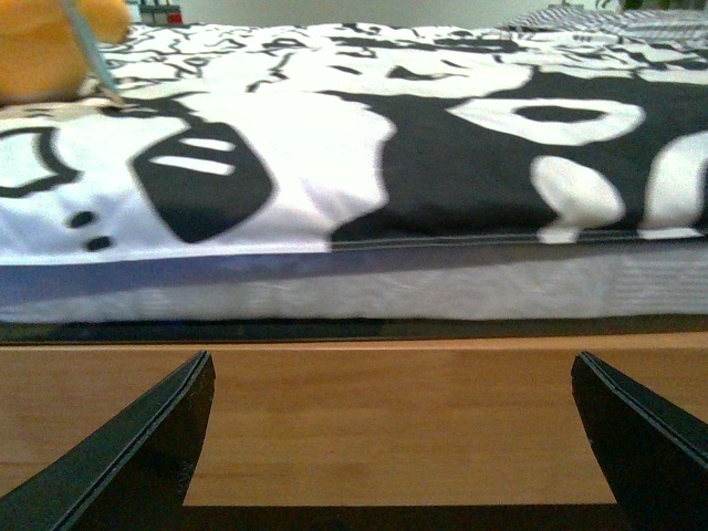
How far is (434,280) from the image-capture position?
0.783ft

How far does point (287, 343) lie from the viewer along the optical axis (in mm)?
237

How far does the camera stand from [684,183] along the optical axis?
22.0 cm

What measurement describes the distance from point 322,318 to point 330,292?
17 millimetres

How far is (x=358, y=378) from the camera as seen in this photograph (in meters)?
0.243

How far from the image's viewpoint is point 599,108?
0.917 feet

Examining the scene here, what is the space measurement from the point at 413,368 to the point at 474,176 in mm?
108

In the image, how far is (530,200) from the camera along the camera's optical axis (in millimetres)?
219

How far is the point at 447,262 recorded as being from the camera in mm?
232

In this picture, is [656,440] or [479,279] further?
[479,279]

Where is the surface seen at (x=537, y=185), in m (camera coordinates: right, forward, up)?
(0.094, 0.224, 0.044)

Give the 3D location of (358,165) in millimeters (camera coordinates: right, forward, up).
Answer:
(3, 230, 55)

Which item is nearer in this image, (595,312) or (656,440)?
(656,440)

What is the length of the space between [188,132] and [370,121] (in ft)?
0.347

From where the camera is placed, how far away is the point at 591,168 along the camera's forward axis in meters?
0.229

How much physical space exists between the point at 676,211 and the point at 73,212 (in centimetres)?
30.2
